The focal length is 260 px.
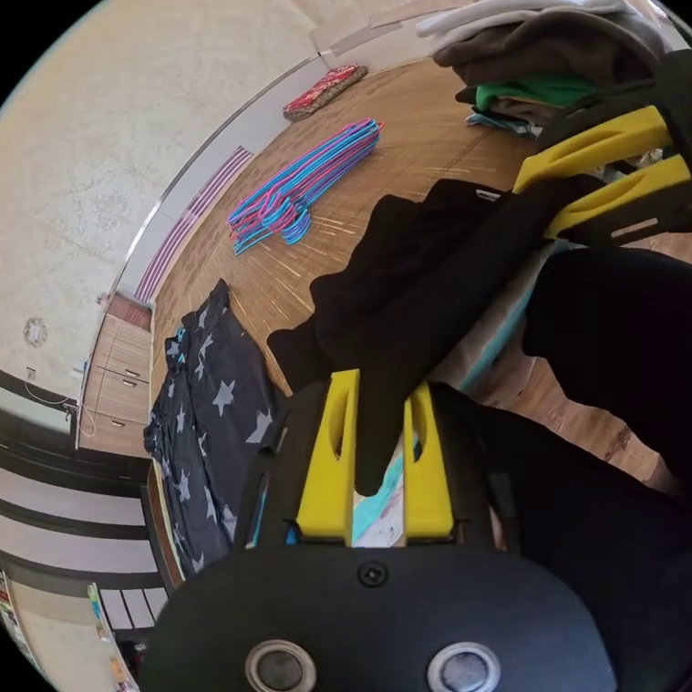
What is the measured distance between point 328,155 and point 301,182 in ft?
0.230

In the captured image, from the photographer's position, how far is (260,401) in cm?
32.5

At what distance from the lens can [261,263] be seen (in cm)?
50.4

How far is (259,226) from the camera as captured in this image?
53.5cm

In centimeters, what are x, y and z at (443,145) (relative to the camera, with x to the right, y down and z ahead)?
(14.6, -33.7, 33.6)

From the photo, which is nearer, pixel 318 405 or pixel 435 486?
pixel 435 486

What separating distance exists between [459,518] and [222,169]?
1.842 metres

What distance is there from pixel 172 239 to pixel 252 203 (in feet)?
3.837

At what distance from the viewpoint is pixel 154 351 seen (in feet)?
3.098

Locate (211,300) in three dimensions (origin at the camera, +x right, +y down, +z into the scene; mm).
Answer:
(-304, -106, 545)

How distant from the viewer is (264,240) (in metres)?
0.550

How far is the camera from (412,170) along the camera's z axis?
1.135 feet

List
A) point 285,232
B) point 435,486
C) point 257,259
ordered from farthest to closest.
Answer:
point 257,259 > point 285,232 > point 435,486

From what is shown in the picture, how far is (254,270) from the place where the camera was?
0.506m

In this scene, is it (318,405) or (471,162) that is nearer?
(318,405)

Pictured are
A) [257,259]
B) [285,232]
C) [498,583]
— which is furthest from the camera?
[257,259]

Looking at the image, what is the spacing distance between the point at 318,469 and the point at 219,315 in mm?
508

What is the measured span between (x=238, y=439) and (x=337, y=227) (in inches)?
13.50

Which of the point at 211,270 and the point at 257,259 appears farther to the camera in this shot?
the point at 211,270

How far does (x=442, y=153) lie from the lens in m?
0.325

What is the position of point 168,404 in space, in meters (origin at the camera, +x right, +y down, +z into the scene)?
(-0.473, 0.139, 0.585)

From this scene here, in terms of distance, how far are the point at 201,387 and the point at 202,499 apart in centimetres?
21.0

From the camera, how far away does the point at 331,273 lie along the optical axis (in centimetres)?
33.9
